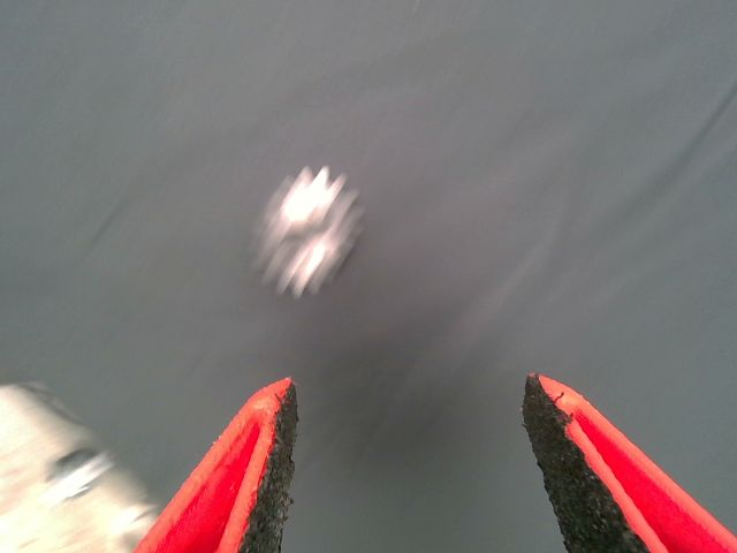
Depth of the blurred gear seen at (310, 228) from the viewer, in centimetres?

Close to 21.5 cm.

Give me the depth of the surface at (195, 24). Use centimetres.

Looks like 18.7 cm.

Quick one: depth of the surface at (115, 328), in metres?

Maybe 0.224 m.

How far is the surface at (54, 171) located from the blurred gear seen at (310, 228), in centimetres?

My estimate is 11.9 cm.

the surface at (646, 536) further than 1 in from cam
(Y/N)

Y

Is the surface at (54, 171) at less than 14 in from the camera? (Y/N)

Y

